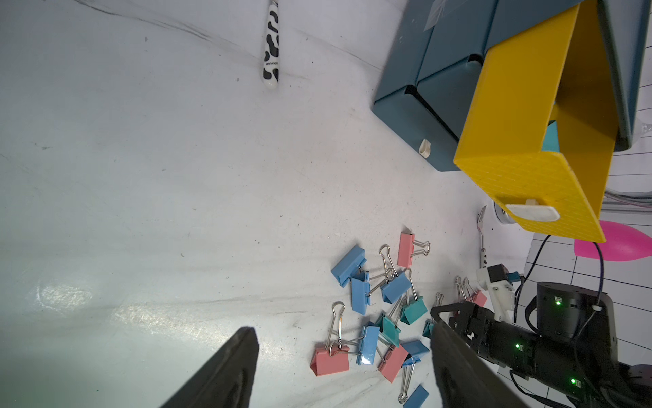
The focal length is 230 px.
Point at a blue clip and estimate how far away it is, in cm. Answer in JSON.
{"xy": [347, 267], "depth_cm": 30.4}
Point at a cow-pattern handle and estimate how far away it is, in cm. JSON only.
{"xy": [270, 64], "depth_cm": 23.8}
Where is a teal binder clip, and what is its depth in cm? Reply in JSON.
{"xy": [415, 309], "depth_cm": 38.9}
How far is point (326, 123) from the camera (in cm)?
29.3
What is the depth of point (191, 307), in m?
0.221
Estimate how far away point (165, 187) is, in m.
0.205
